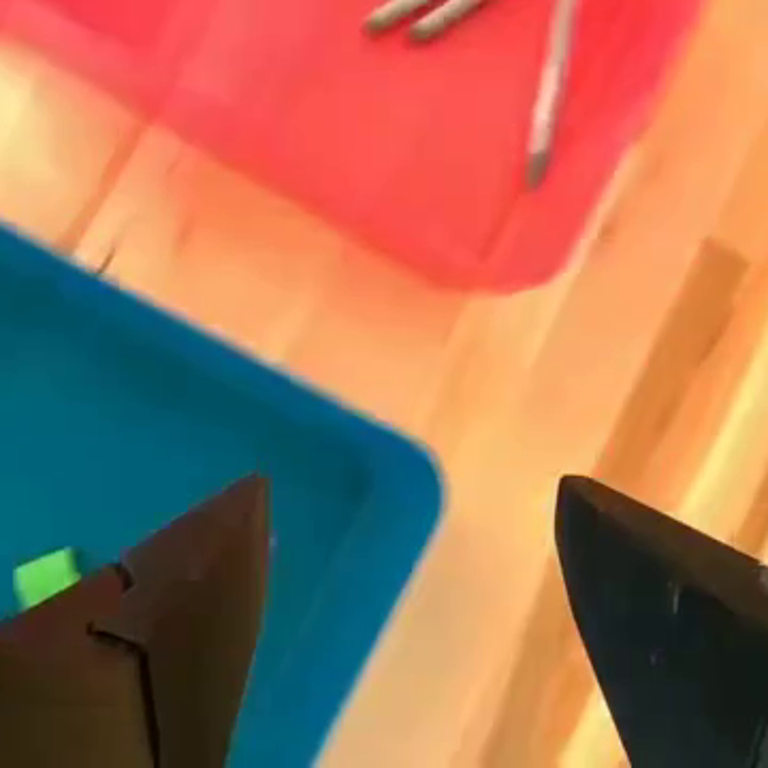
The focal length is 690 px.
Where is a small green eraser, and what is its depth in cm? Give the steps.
Location: (43, 577)
Edge pixels: (14, 592), (74, 562)
Span in the image = √((74 - 14)² + (592 - 562)²) = 67 px
Actual span ≈ 2.4 cm
Depth = focal length × actual span / span in the image = 690 × 2.4 / 67 = 24.7 cm
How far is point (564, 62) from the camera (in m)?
0.290
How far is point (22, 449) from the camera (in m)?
0.256
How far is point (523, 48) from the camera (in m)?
0.290
